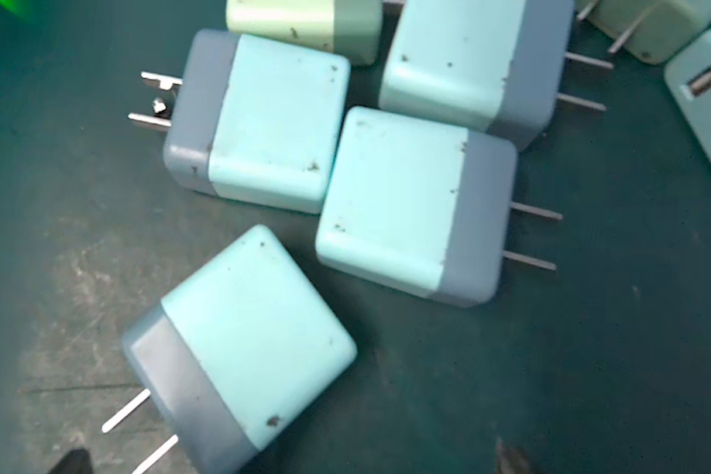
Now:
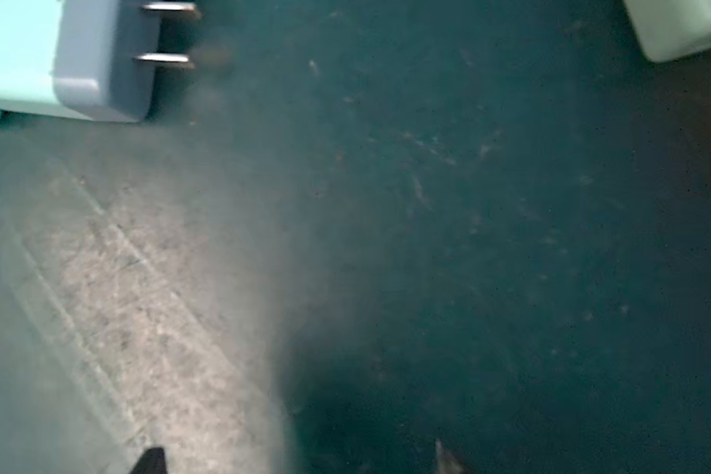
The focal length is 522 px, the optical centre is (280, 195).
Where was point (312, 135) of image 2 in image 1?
[624, 359]
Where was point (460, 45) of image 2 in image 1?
out of view
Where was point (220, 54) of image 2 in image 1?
[546, 244]
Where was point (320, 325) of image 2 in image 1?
out of view
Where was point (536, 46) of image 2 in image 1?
out of view
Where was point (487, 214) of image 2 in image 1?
out of view
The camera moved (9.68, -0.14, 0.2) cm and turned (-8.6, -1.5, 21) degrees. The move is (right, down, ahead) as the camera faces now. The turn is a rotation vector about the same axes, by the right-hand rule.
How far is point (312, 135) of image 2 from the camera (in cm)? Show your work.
Match in image 1: (624, 359)
Lens distortion: small, but non-square pixels can throw off triangulation
Depth ~ 14.4 cm
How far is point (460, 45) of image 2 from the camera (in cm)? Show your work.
Match in image 1: out of view, so can't triangulate
Depth ~ 14.1 cm
